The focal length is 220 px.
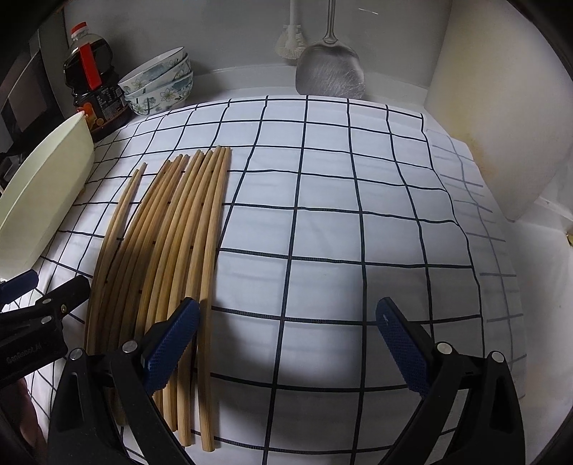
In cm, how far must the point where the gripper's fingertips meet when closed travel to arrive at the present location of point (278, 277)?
1.8

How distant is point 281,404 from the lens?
0.09 metres

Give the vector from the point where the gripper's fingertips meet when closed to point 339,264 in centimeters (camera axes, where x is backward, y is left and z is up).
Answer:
(-0.6, -3.1, 2.4)

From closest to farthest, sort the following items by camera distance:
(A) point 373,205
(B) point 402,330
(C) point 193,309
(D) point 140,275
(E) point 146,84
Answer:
(B) point 402,330
(C) point 193,309
(D) point 140,275
(A) point 373,205
(E) point 146,84

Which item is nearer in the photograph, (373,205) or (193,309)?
(193,309)

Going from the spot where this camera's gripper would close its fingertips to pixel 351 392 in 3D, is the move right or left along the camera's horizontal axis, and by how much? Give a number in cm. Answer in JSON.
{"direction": "right", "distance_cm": 3.3}

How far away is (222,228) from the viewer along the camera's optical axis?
0.492 ft

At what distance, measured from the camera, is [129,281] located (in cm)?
12.4

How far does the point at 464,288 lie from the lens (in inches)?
4.66

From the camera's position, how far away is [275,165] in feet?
0.60

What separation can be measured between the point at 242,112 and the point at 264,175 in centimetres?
10.6

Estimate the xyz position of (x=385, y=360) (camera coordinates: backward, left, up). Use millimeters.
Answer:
(-103, -55, -66)

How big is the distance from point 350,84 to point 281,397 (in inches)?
12.91

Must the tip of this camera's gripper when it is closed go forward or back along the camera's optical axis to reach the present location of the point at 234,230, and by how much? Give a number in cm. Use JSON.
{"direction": "forward", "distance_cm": 1.9}

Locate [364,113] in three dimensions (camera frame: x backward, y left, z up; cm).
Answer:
(-20.7, -8.6, 14.8)

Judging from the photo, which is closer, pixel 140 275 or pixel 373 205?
pixel 140 275

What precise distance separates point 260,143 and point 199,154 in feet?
0.20

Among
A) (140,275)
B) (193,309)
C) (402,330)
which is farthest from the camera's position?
(140,275)

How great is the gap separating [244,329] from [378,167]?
6.86 inches

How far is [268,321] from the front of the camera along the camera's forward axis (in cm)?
11.8

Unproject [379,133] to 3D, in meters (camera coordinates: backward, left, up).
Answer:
(-0.202, -0.098, 0.120)

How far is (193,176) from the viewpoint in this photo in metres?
0.18

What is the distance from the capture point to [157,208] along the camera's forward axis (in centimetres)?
15.6

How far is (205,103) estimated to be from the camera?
8.96 inches

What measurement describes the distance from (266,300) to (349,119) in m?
0.20

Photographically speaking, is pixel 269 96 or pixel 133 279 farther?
pixel 269 96

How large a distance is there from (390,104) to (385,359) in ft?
1.20
